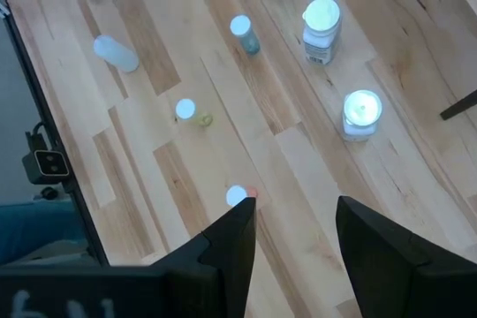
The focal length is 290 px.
From the camera's view, which way should the small pale-blue translucent bottle seen at (240,26) not be slid if it is meant to get closer to the small pale bottle seen at (118,56) sideways: left or right?

Right.

Which way could the small pale bottle seen at (118,56) slide in the image and risk hitting the small pale-blue translucent bottle seen at (240,26), left or right?

Right.

